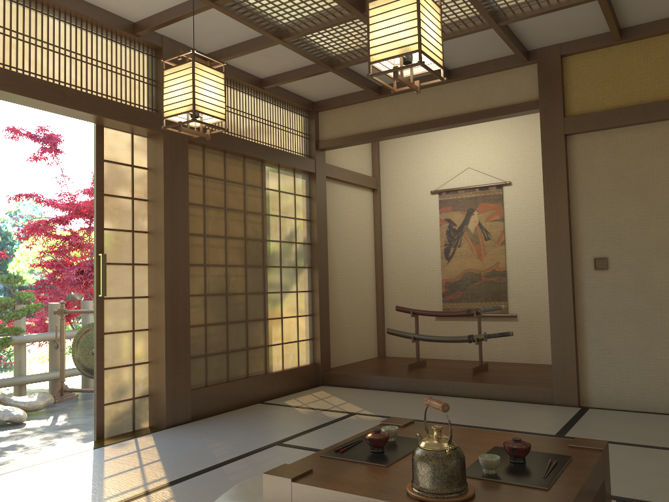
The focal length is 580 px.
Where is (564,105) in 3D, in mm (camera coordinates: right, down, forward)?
(1919, -1215, 4842)

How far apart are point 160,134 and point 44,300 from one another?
4.08 meters

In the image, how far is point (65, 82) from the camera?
12.7ft

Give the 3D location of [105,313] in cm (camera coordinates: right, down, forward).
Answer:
(-164, 45, 415)

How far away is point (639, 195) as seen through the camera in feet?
14.9

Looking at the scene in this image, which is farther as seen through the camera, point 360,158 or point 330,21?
point 360,158

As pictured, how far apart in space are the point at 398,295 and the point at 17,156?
6.91m

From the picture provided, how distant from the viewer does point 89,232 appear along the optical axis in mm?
7612

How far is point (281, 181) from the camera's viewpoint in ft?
19.0

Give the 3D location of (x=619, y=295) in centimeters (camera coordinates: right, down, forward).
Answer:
(226, 35, 459)

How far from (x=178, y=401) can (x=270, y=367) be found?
4.01ft

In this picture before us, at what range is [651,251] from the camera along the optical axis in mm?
4480

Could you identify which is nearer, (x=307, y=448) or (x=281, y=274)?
(x=307, y=448)

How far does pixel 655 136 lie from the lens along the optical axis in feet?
14.7

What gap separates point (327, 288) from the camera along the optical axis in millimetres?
6206

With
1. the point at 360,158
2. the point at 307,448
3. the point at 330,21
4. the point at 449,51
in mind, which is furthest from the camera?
the point at 360,158

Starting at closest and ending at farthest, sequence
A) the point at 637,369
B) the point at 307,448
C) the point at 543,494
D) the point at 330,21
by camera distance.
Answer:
the point at 543,494
the point at 307,448
the point at 330,21
the point at 637,369

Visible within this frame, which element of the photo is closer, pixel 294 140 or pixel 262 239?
pixel 262 239

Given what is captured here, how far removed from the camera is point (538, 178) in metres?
6.29

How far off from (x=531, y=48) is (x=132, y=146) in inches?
133

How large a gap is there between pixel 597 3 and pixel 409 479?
12.2 feet

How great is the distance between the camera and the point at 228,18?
4.24 meters

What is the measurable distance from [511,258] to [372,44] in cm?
465
